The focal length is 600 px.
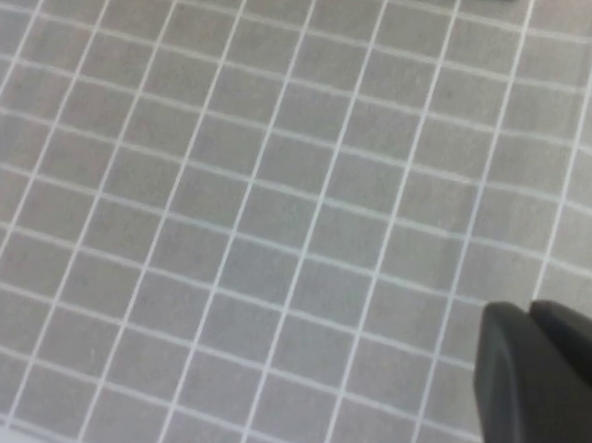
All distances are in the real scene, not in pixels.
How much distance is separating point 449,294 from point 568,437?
13.26 inches

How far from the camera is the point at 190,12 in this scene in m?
0.440

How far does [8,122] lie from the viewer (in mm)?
426

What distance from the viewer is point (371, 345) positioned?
0.372 meters

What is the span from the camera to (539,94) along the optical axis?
40.5cm

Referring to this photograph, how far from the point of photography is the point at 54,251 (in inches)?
15.76

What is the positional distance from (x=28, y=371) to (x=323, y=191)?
221mm

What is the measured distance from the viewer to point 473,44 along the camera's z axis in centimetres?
42.0

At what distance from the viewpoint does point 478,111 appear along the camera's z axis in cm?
40.7

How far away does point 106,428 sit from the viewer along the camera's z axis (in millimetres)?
370

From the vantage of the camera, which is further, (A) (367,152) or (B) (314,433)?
(A) (367,152)

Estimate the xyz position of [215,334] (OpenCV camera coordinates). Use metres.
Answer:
(-0.051, 0.072, 0.380)

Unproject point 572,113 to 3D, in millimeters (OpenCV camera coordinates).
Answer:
(180, -70, 399)

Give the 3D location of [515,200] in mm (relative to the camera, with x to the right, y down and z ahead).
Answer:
(139, -13, 386)

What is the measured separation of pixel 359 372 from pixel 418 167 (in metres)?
0.139

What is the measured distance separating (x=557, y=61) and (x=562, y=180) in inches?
3.34

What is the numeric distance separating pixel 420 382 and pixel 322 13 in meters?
0.261

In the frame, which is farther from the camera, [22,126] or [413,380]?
[22,126]

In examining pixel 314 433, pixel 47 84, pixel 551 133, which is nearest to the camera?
pixel 314 433

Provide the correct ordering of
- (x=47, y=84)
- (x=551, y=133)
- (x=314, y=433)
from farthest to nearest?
(x=47, y=84), (x=551, y=133), (x=314, y=433)

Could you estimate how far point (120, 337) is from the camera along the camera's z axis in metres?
0.383

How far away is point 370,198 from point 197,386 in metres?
0.163
